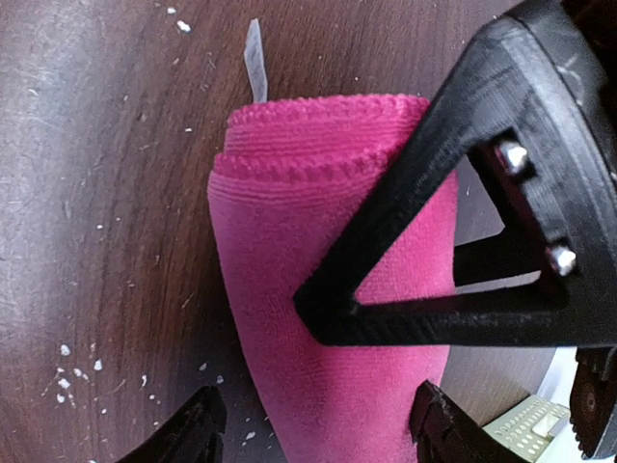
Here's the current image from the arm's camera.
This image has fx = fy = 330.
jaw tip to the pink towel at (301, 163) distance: 7.3 centimeters
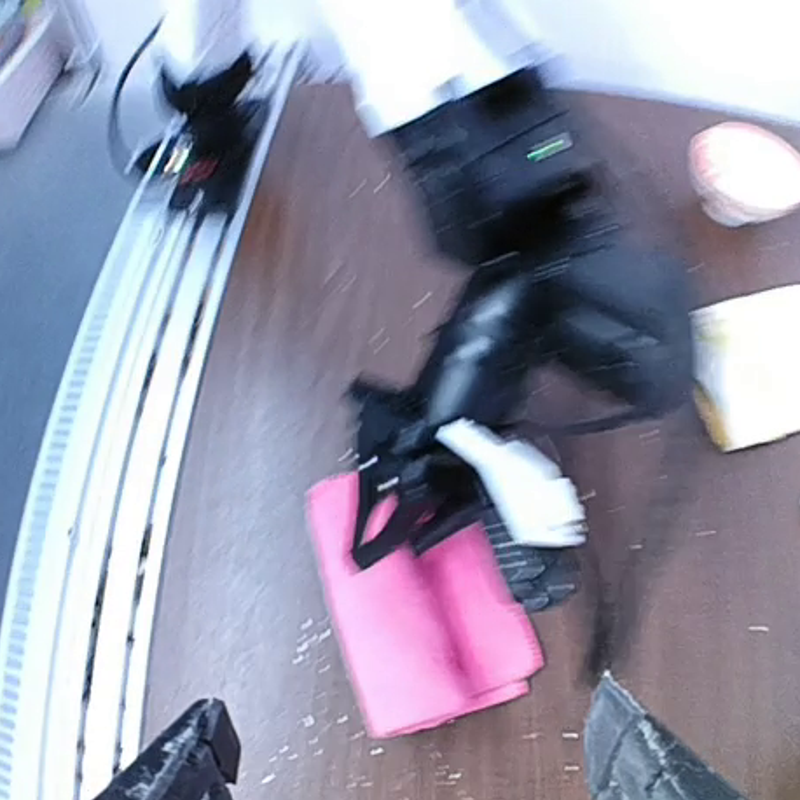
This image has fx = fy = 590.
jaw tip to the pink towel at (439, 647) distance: 22.6 centimeters
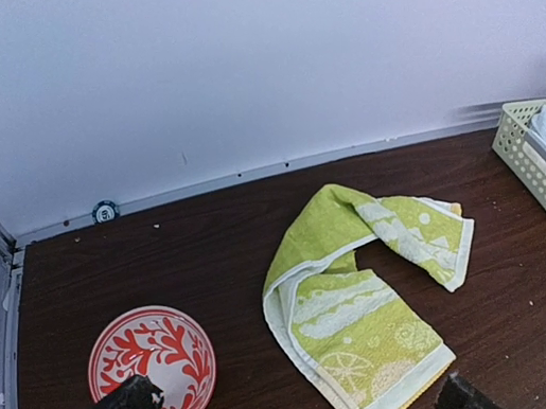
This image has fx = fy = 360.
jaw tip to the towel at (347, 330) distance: 25.0 centimeters
